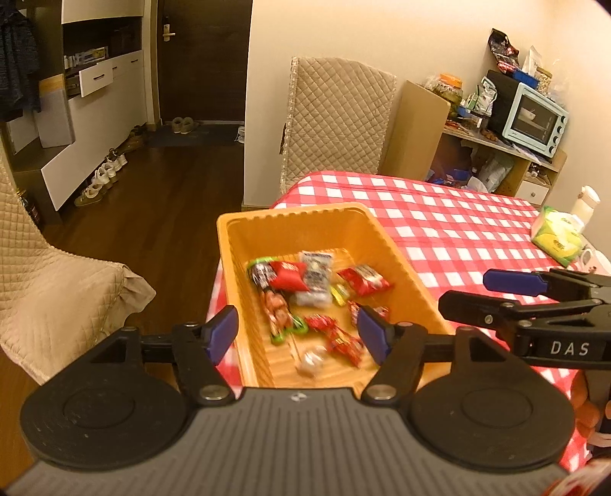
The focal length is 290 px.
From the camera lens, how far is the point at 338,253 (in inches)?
16.99

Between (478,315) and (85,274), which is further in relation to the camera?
(85,274)

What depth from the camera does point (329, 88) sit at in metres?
1.01

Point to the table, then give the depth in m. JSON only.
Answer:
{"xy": [439, 235], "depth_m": 0.495}

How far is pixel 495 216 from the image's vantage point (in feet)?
1.95

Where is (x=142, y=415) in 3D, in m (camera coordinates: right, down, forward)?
(-0.034, 0.038, 0.047)

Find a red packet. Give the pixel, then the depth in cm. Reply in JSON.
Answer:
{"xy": [287, 276], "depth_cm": 32.4}

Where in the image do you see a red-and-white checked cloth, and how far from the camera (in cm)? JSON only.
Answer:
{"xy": [458, 229], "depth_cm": 52.5}

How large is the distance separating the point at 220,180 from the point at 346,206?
169.7cm

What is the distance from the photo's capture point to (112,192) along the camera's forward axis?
173.0 cm

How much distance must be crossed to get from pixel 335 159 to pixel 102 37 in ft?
7.53

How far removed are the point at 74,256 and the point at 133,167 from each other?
5.021 ft

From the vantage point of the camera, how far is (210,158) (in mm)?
2196

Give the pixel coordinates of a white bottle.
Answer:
(584,202)

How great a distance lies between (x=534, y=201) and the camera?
1166mm

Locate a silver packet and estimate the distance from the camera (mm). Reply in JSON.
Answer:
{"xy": [315, 279], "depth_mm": 359}

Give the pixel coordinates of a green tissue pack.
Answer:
[556,240]

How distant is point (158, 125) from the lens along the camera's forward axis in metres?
2.63

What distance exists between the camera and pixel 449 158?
128.0 centimetres

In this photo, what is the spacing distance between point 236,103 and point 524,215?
273.6cm

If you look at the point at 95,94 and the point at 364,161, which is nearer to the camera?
the point at 364,161

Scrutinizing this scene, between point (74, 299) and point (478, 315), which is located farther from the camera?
point (74, 299)

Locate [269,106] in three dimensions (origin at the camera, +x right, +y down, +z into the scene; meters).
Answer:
(-0.138, -0.642, 1.241)
